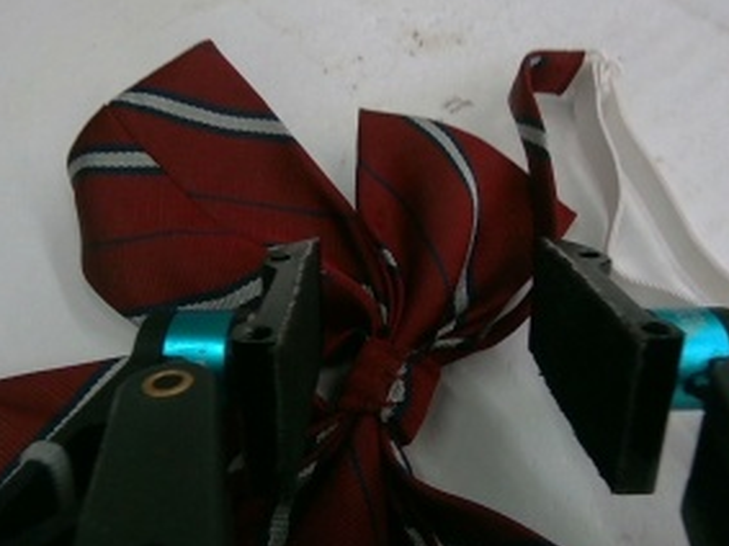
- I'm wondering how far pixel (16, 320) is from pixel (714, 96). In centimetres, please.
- approximately 19.9 cm
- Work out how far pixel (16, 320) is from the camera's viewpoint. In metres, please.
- approximately 0.126 m
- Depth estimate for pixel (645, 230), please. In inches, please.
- approximately 5.4 in
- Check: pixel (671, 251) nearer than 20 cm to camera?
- yep
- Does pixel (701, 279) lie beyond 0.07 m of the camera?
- yep
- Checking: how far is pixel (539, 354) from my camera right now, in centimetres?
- approximately 9.4 cm
